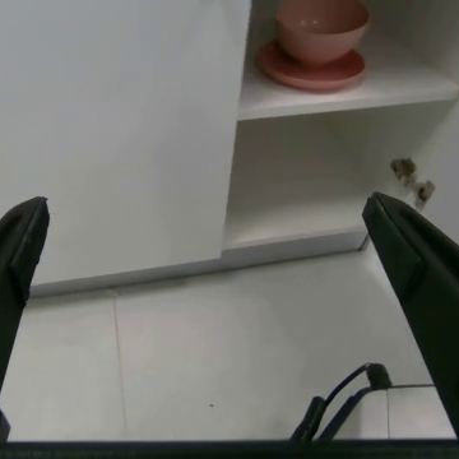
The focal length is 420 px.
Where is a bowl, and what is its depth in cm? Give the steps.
Position in the image: (329, 43)
Edge pixels: (278, 32), (365, 32)
Apparent size = 365 − 278 = 87 px
Real size ≈ 12.9 cm
Distance = focal length × real size ÷ apparent size = 420 × 12.9 ÷ 87 = 62.3 cm
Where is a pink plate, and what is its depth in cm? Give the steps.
Position in the image: (335, 75)
Edge pixels: (258, 61), (362, 74)
Apparent size = √((362 − 258)² + (74 − 61)²) = 105 px
Real size ≈ 16.2 cm
Distance = focal length × real size ÷ apparent size = 420 × 16.2 ÷ 105 = 64.8 cm
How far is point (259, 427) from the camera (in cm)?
71.2
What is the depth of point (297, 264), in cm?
94.3
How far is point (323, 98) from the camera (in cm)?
64.0
